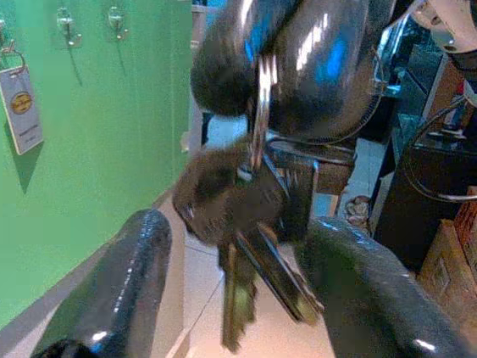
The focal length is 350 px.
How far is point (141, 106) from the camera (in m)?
0.534
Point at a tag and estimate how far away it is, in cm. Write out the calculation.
Position in the image: (14, 82)
Edges: (11, 69), (30, 149)
Span in pixels = sqrt((30 - 11)**2 + (149 - 69)**2) = 82 px
Physical span ~ 7.5 cm
Depth = focal length * physical span / span in pixels = 350 * 7.5 / 82 = 32.0 cm
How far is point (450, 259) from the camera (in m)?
1.015
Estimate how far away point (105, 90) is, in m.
0.448
